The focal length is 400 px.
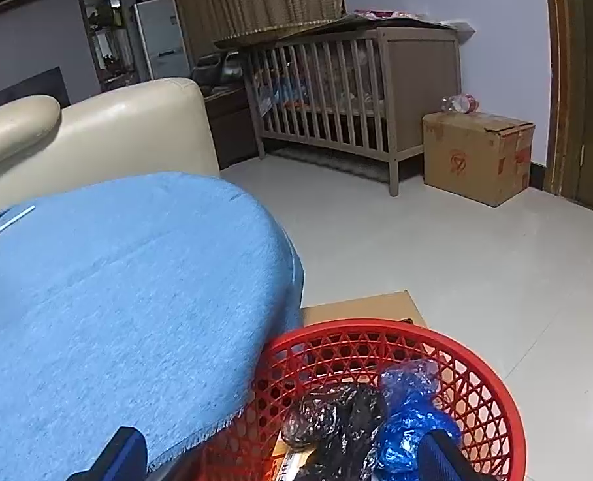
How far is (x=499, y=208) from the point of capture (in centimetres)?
176.7

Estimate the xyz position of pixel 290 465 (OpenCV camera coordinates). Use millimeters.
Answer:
(-4, 176, 282)

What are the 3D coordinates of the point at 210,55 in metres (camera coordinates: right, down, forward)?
(-0.826, -1.922, 3.731)

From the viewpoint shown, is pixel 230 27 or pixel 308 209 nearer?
pixel 308 209

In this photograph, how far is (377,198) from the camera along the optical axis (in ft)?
6.473

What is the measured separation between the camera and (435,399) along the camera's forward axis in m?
0.318

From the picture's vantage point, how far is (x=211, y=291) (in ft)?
1.104

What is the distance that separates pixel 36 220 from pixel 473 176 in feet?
5.810

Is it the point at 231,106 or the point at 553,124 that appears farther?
the point at 231,106

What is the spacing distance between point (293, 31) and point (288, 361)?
6.775 ft

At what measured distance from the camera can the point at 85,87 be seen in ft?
12.959

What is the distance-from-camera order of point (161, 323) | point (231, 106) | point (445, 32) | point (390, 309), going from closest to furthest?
point (161, 323) < point (390, 309) < point (445, 32) < point (231, 106)

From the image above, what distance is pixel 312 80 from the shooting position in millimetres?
2103

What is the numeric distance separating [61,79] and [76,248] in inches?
174.63

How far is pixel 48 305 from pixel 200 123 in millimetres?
737

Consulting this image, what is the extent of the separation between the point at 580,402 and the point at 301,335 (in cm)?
91.6

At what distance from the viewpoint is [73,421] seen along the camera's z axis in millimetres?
222

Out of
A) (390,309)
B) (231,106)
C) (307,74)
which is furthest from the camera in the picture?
(231,106)

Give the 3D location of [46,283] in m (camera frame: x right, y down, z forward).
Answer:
(-0.296, 0.039, 0.410)

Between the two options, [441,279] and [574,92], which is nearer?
[441,279]

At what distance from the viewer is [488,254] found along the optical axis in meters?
1.429

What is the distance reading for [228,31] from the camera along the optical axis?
3479 mm

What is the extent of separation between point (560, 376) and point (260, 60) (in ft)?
7.541
